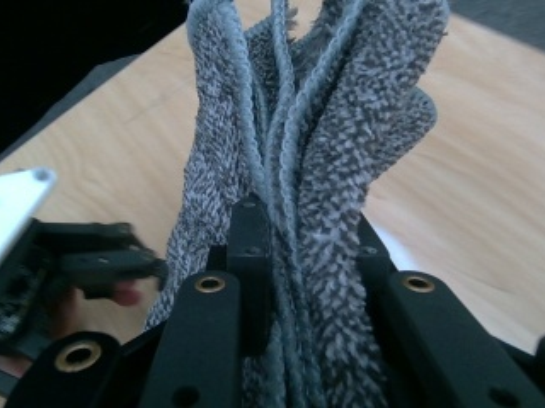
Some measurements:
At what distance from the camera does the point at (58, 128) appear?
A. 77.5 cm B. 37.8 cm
B.
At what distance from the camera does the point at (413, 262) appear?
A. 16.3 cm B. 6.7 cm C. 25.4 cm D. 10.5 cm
C.
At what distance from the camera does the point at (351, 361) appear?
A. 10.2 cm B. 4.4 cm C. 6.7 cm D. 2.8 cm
C.
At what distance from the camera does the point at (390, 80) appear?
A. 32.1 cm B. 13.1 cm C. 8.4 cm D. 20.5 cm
C.
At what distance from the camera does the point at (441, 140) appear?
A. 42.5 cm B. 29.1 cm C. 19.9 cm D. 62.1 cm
B.
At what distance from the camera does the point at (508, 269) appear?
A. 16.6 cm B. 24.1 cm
B.
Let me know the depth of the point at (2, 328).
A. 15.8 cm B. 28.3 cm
A.
